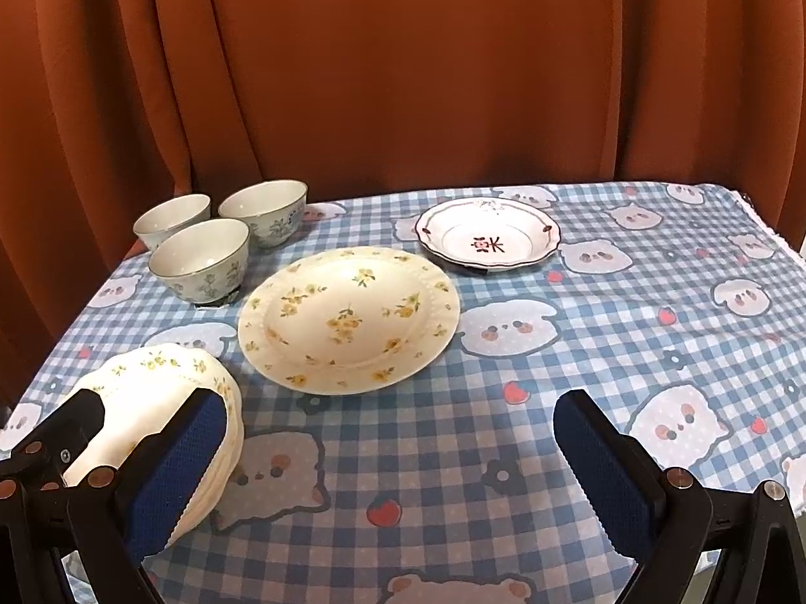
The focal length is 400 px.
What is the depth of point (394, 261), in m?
0.412
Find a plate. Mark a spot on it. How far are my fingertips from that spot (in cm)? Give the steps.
Where the fingertips would meet: pixel (391, 389), depth: about 12.9 cm
Plate: pixel (347, 322), depth: about 37.8 cm
Forward = object depth - fingertip depth = 37.8 - 12.9 = 24.9 cm
Right of the fingertips: about -4.1 cm
Down from the fingertips: about 0.4 cm
Distance = sqrt(forward^2 + right^2 + down^2) = sqrt(24.9^2 + (-4.1)^2 + 0.4^2) = 25.2 cm
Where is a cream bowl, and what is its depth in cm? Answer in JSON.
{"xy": [183, 259], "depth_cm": 43.5}
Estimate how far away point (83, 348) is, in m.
0.377
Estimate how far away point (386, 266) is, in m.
0.413
